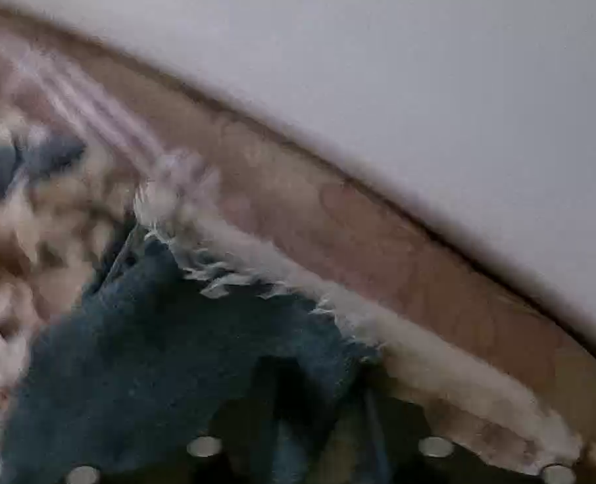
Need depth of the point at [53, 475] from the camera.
around 106 mm

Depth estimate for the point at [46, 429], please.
around 116 mm

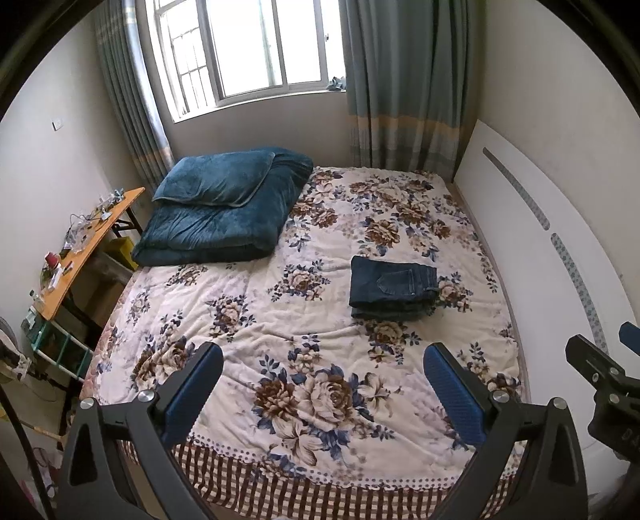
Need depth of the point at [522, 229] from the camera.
around 773 mm

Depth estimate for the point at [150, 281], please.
around 1008 mm

